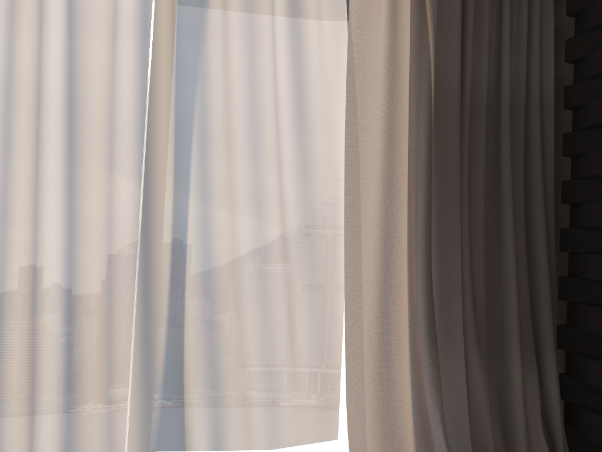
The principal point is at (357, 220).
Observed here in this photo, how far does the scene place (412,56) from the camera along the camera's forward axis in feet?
6.45

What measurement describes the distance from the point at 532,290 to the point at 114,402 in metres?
1.60

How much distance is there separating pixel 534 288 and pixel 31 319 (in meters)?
1.78

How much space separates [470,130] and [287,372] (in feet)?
3.85

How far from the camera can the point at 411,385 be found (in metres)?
1.92

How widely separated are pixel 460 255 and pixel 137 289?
1134mm

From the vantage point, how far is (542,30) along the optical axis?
229 cm

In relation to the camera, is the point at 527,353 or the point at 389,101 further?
the point at 527,353

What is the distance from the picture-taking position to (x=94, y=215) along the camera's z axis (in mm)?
1436

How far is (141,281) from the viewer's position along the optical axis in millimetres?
1563

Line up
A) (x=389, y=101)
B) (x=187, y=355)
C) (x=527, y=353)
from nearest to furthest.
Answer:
1. (x=187, y=355)
2. (x=389, y=101)
3. (x=527, y=353)

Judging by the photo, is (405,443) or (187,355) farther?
(405,443)

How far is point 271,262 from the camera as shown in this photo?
5.61 ft

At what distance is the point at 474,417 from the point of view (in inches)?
76.2

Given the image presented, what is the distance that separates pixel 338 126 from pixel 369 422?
3.52ft

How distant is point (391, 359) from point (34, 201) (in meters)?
1.21

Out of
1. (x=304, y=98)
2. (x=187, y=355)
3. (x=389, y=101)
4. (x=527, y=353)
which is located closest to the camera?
(x=187, y=355)

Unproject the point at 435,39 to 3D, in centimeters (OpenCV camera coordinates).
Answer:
(29, -68, 195)

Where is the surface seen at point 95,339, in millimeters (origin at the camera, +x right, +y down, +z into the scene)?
(-729, 328, 1436)

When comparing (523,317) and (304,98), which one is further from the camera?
(523,317)

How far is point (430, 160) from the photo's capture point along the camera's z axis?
6.20 ft

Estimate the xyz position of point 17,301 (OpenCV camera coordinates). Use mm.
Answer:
(-887, 210, 1347)

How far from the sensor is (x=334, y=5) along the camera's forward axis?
1872mm
